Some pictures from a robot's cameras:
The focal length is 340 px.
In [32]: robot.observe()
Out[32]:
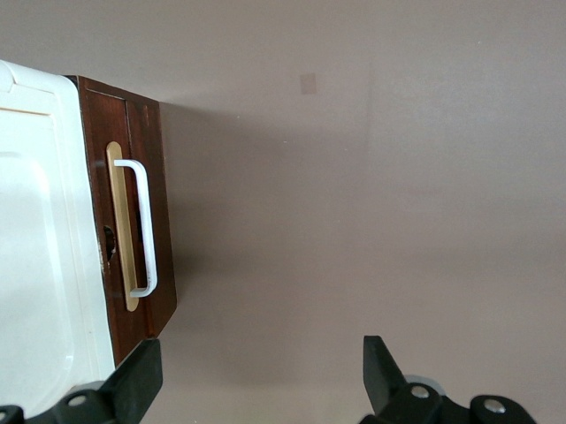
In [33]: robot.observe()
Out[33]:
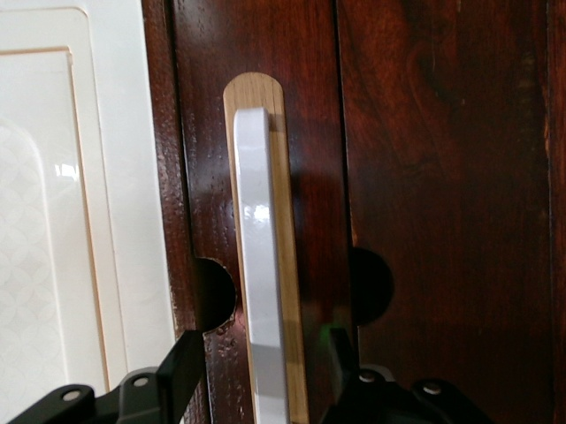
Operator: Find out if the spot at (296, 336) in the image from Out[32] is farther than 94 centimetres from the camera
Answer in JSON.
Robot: {"estimate": false}
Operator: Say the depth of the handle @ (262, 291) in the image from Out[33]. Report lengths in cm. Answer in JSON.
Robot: {"estimate_cm": 14.5}
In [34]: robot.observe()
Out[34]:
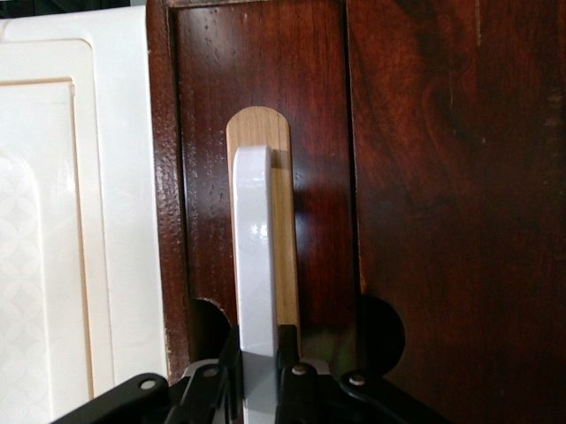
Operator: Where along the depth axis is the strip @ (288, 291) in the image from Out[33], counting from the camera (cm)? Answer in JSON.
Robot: {"estimate_cm": 17.0}
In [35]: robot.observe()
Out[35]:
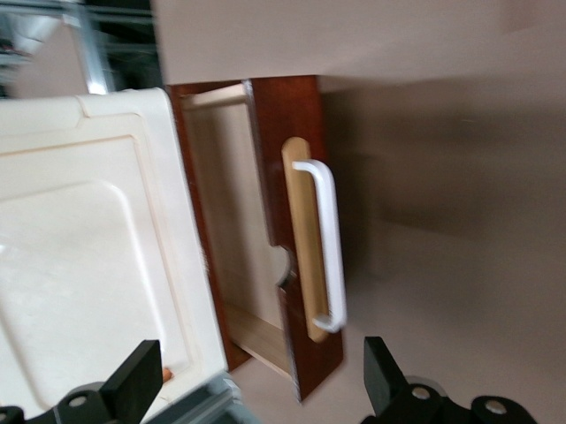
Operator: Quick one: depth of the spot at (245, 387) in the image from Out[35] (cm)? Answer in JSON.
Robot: {"estimate_cm": 98.1}
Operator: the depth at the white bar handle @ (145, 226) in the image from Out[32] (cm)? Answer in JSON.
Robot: {"estimate_cm": 40.9}
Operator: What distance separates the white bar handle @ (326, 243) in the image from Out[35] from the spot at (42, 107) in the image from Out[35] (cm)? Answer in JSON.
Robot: {"estimate_cm": 25.7}
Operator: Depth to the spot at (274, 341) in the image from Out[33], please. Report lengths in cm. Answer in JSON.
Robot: {"estimate_cm": 14.7}
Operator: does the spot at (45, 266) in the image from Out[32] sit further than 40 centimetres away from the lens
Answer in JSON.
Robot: {"estimate": false}
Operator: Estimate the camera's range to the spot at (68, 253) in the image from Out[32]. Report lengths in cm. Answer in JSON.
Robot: {"estimate_cm": 31.7}
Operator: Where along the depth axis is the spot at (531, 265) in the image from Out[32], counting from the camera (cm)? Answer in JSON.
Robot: {"estimate_cm": 57.5}
